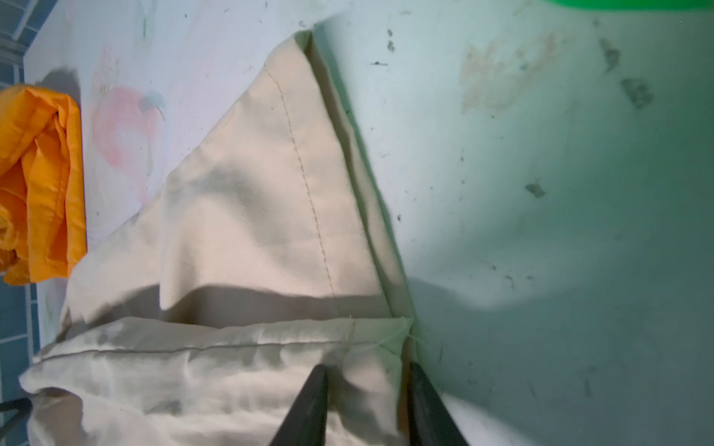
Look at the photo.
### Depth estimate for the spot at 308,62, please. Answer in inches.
4 inches

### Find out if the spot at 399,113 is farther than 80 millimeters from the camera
yes

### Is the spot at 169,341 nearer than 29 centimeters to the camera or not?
yes

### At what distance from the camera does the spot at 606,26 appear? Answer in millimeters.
71 millimeters

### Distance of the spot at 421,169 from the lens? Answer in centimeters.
10 centimeters

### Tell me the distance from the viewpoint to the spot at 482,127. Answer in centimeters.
9 centimeters

